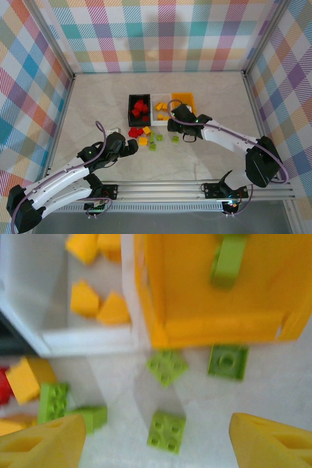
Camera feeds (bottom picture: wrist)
If I'm the end effector, what's the offset to the white bin at pixel <88, 339> from my fingertips? Left by 64 millimeters, up by 3 millimeters, forward by 100 millimeters
Quick check: fingertips to the green strays at pixel <167, 365>, along the approach axis, how far? 91 millimeters
Operator check: the green strays at pixel <167, 365> left or right of TCP? Right
